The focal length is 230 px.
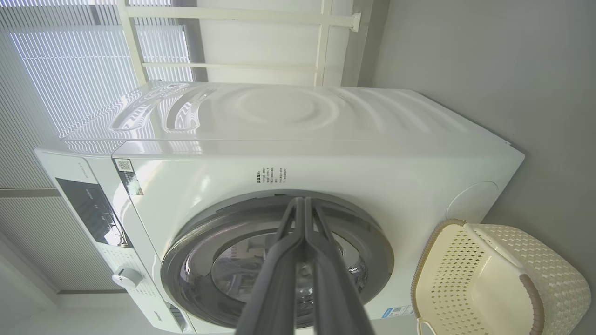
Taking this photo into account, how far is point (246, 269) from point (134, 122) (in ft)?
1.173

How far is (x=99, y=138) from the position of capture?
0.343 meters

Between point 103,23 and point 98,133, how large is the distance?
0.942 meters

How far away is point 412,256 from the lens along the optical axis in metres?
0.502

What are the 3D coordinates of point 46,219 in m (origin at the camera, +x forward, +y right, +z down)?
(1.387, -1.597, 0.326)

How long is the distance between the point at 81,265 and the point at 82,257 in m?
0.097

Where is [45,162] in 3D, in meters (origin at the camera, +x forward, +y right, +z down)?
(0.312, -0.360, -0.010)

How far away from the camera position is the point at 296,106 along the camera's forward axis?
0.507 meters

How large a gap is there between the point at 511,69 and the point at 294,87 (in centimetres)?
48.1

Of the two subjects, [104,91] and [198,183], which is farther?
[104,91]

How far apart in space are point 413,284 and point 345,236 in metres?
0.269

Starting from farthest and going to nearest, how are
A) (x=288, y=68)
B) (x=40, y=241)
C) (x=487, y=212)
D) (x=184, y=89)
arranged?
(x=40, y=241) → (x=288, y=68) → (x=184, y=89) → (x=487, y=212)

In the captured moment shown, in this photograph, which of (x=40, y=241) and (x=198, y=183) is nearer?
(x=198, y=183)

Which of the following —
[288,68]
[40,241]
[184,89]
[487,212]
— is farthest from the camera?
[40,241]

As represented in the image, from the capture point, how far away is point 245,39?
97.9 cm

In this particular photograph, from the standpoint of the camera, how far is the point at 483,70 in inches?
19.00

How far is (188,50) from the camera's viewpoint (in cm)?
98.5

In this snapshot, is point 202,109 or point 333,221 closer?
point 333,221

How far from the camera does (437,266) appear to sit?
19.30 inches

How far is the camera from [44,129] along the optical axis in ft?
3.750

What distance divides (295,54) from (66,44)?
1023 mm

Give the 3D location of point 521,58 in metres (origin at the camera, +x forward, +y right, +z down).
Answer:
(0.399, 0.428, -0.207)

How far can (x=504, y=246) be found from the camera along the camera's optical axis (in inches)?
13.16
